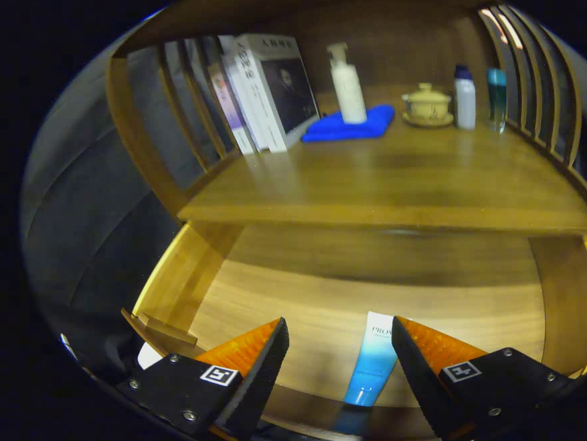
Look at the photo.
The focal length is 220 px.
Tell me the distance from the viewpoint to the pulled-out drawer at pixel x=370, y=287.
9.2 inches
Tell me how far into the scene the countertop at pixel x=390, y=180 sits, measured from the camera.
7.9 inches
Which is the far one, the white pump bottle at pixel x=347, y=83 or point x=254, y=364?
The white pump bottle at pixel x=347, y=83
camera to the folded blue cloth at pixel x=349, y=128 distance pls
12.1 inches
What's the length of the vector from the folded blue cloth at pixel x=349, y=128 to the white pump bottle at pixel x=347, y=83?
3.8 inches
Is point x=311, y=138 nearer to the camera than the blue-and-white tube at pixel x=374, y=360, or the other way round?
The blue-and-white tube at pixel x=374, y=360
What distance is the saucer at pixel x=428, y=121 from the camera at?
10.2 inches
